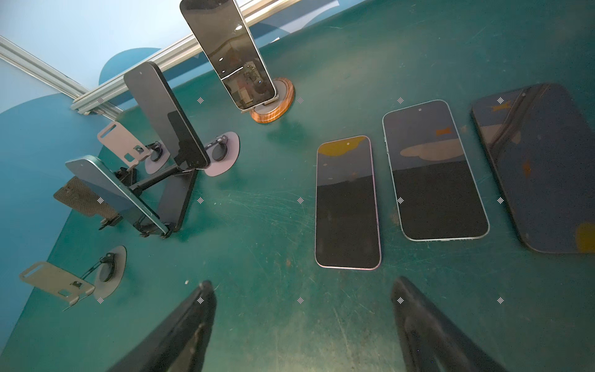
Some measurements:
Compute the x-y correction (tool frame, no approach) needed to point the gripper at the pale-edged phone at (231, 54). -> 3.5 in to the left and 3.6 in up, then it's aligned.
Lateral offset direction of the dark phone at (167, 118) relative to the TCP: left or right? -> Easy: left.
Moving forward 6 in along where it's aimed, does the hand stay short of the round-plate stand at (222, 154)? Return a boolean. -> True
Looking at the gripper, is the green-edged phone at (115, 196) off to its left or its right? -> Looks like left.
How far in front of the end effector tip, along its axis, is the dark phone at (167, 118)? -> Roughly 9.4 in ahead of the tips.
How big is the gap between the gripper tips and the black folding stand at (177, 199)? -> The gap is 14.1 in.
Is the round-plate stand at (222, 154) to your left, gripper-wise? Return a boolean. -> True
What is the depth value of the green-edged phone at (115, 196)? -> It's 11.8 in away.
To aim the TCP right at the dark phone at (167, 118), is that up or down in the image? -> Up from the camera's view.
